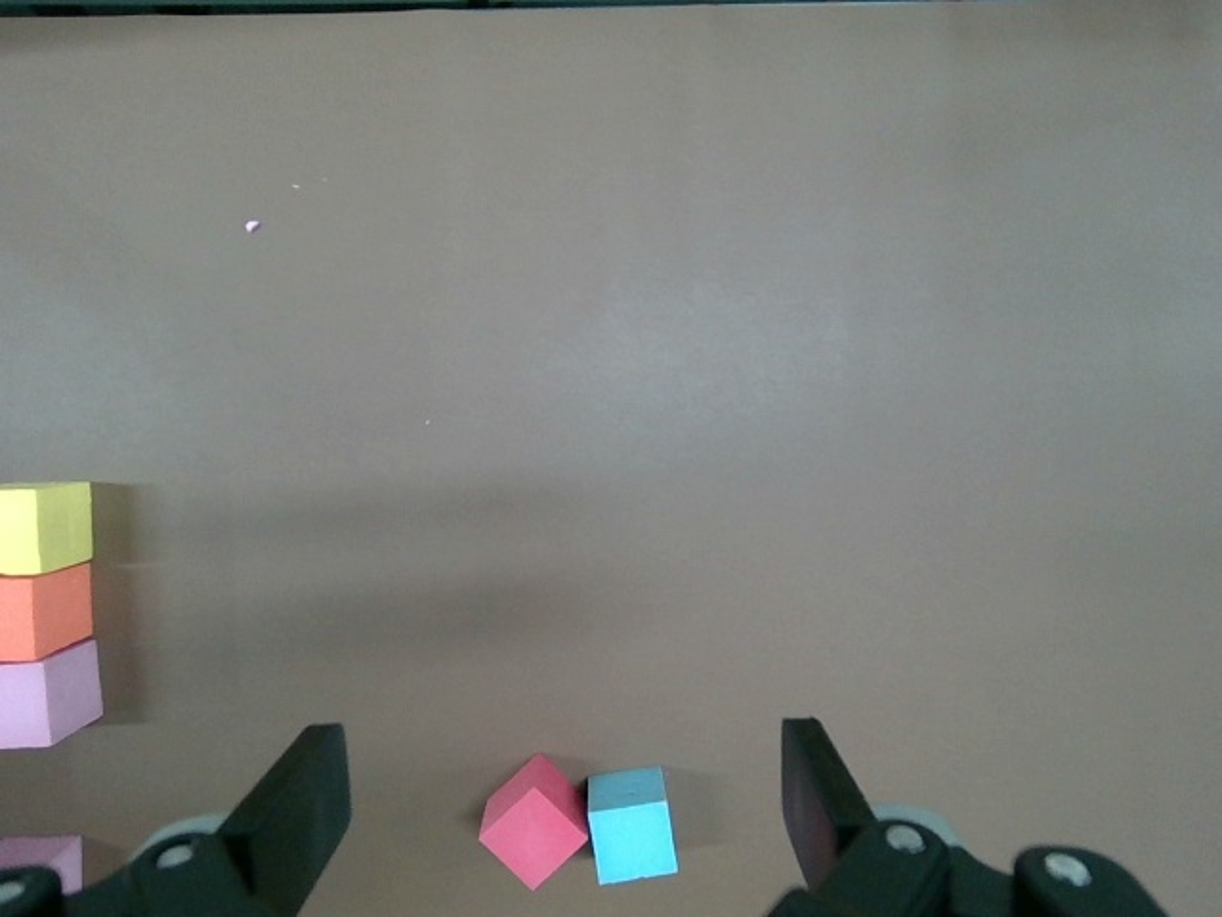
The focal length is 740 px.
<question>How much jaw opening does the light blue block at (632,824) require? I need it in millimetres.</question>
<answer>61 millimetres</answer>
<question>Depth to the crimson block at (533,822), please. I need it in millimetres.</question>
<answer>553 millimetres</answer>
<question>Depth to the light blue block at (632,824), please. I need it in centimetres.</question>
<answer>56.1 centimetres</answer>
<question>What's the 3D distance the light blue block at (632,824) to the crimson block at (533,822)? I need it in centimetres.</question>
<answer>7.5 centimetres</answer>
